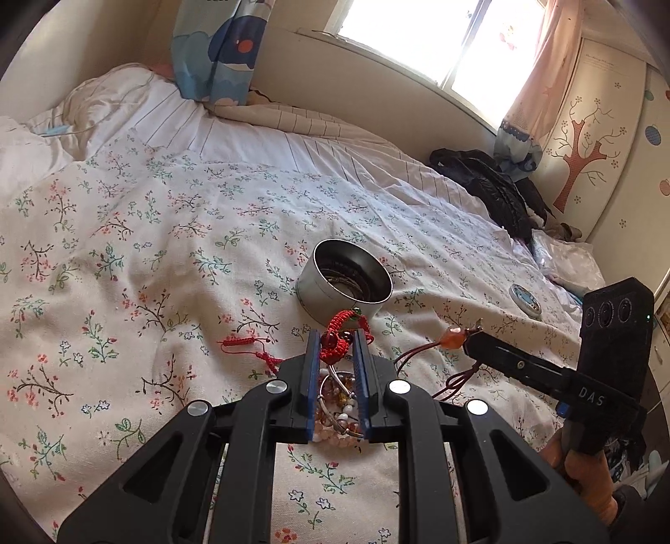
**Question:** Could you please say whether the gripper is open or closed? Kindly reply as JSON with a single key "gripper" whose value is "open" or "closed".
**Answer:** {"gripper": "closed"}

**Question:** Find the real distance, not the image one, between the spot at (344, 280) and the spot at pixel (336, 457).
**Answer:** Around 20.9 centimetres

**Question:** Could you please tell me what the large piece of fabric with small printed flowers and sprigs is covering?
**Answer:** A bed

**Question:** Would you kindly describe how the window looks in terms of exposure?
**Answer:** Very bright and overexposed

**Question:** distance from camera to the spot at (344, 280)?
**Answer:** Around 32.2 centimetres

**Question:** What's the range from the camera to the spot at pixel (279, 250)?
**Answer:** Around 31.8 centimetres

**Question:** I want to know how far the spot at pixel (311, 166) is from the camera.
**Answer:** Around 61.4 centimetres

